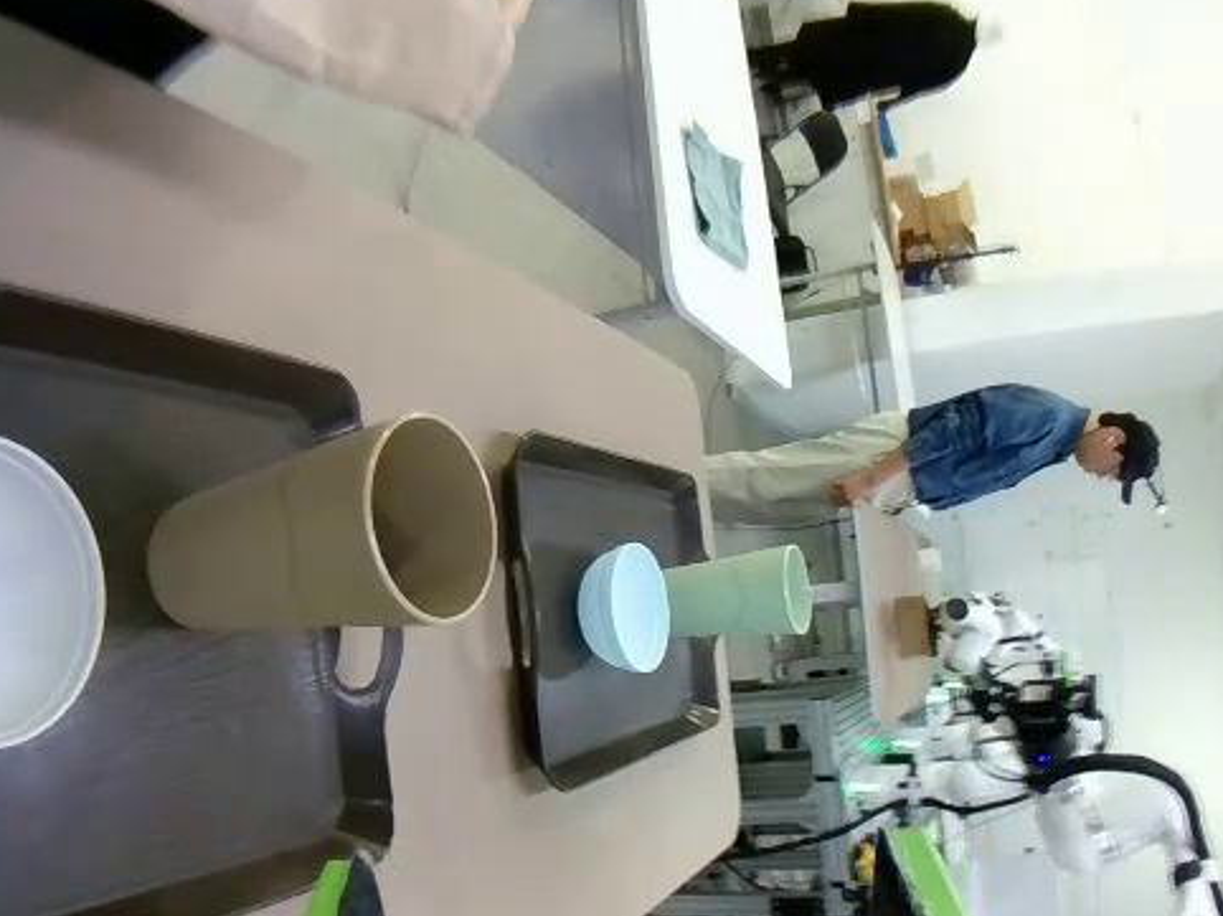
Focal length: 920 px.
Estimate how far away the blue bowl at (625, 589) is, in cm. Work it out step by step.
Actual size ≈ 10.4 cm
Edges: (624, 546), (624, 668)
Apparent size = 668 − 546 = 122 px
Depth = focal length × actual size ÷ apparent size = 920 × 10.4 ÷ 122 = 78.4 cm
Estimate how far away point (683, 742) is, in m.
1.002
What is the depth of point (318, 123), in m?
1.707
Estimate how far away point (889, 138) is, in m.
4.241
